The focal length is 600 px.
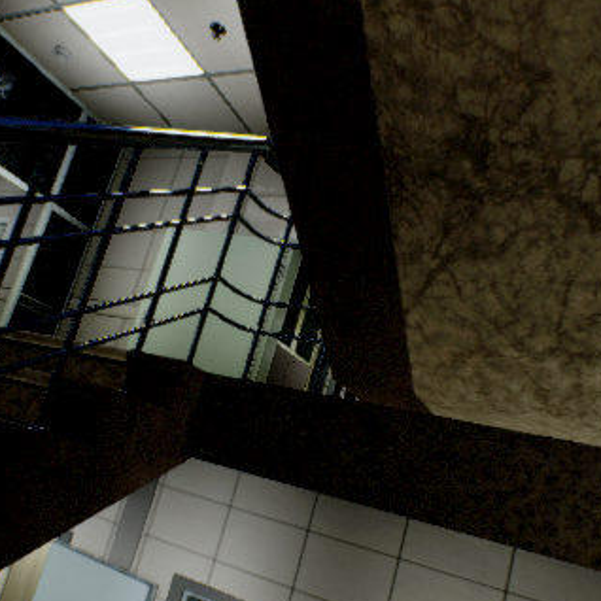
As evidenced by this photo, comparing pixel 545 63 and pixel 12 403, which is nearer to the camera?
pixel 545 63

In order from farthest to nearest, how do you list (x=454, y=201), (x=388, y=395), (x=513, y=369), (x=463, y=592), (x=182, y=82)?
1. (x=182, y=82)
2. (x=463, y=592)
3. (x=388, y=395)
4. (x=513, y=369)
5. (x=454, y=201)

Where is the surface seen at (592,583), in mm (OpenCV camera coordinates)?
(2003, 1955, 3966)

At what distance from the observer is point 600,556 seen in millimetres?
1412

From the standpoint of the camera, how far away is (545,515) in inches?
59.0

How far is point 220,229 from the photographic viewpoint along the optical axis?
21.9 ft

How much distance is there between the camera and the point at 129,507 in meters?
5.76

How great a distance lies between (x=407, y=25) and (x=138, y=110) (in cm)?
664

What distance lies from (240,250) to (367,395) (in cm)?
470

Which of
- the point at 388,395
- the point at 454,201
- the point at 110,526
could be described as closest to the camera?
the point at 454,201

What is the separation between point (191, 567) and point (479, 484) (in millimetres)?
4392

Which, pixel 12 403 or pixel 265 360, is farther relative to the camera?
pixel 265 360

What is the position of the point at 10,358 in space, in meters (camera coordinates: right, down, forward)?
(-1.17, 0.25, 2.41)

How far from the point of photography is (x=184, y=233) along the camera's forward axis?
21.8 feet

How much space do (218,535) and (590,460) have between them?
4398 mm

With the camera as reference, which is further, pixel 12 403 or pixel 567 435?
pixel 12 403

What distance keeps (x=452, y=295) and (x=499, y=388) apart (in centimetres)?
27

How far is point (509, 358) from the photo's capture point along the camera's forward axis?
1325mm

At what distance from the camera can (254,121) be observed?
22.0 ft

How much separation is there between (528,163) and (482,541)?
3992mm

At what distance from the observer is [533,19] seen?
3.10 ft

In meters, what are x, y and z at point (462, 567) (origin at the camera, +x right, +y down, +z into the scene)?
(1.21, 2.02, 4.33)

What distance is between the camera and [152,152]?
7706mm
